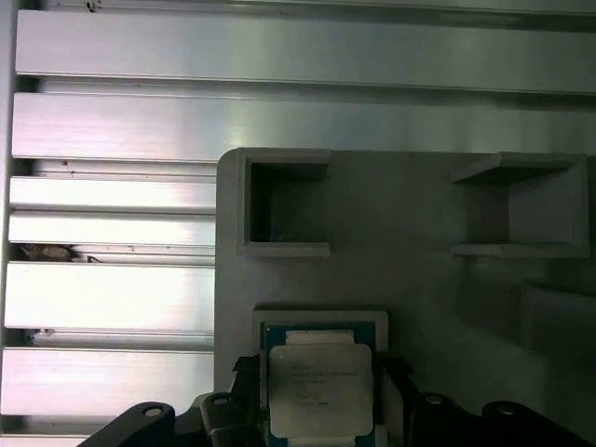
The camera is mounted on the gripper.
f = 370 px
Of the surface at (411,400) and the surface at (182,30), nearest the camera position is the surface at (411,400).
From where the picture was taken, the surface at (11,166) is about 17.2 centimetres away.
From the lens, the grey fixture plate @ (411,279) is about 16.7 centimetres away.
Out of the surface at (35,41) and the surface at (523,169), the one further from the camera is the surface at (35,41).
